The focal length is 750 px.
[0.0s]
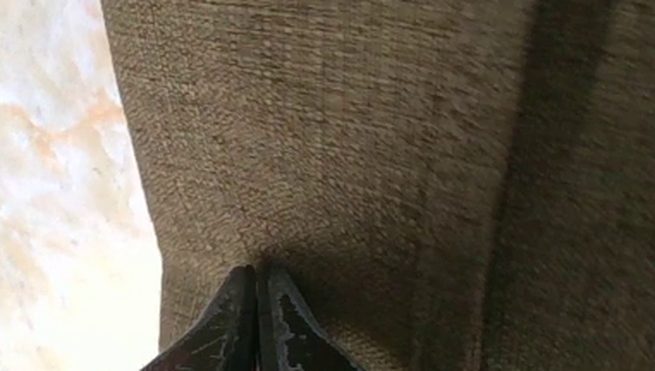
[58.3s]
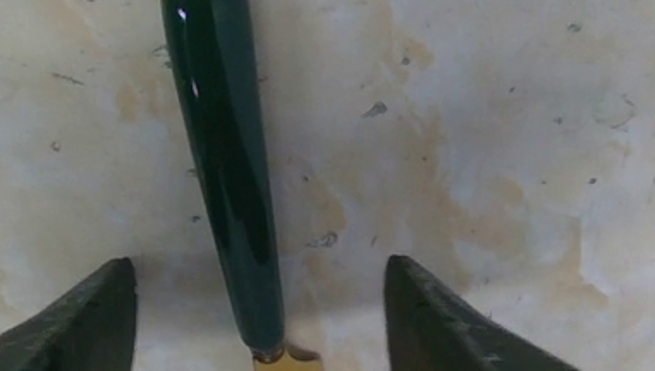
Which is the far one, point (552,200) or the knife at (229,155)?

point (552,200)

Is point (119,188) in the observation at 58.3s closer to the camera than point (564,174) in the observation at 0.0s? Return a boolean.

false

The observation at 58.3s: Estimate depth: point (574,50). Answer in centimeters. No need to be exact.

15 cm

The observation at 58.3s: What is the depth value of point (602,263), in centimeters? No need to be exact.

18 cm

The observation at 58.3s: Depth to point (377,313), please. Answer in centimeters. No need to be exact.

17 cm

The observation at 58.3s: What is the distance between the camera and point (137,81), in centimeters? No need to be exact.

13 cm

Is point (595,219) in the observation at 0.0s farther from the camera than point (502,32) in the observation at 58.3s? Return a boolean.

false

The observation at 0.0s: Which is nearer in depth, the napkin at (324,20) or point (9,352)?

the napkin at (324,20)

